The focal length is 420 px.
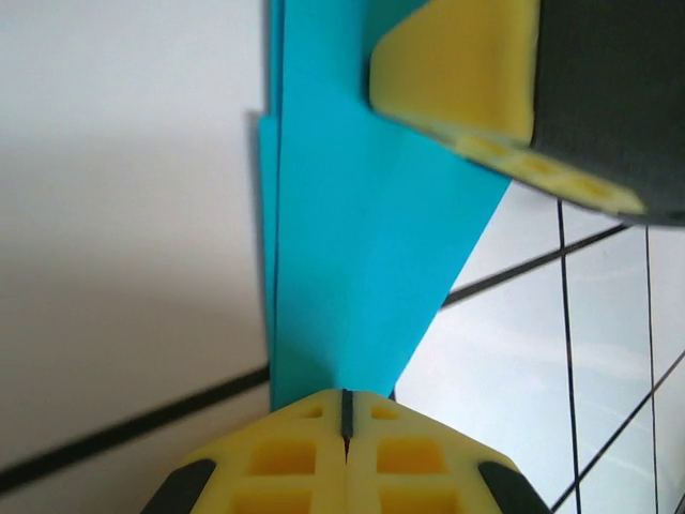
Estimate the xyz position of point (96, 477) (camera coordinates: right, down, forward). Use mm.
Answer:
(-40, 35, 68)

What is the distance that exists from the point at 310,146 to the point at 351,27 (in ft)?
0.099

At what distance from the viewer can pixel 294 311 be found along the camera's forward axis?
0.293 ft

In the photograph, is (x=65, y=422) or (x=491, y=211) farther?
(x=491, y=211)

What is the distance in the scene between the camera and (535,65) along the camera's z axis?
72mm

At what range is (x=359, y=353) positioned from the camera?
100mm

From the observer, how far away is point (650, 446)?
240mm

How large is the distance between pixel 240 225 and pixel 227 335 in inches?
0.84

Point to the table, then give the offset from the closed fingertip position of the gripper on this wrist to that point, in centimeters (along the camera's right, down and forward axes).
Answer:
(108, 214), offset (-3.9, -4.1, -2.6)

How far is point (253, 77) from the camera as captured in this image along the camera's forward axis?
0.083m

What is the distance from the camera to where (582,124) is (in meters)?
0.072

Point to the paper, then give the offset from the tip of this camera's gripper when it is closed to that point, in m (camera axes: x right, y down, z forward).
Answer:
(364, 269), offset (0.004, -0.032, 0.007)

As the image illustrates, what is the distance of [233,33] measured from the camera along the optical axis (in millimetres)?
80

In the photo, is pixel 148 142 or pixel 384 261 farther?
pixel 384 261

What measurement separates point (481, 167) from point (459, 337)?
5.1 cm

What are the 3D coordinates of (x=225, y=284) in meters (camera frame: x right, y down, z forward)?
(-0.022, 0.005, 0.081)

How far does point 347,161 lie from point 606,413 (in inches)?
7.39

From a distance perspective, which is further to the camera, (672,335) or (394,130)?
(672,335)

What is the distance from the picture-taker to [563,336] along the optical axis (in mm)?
168
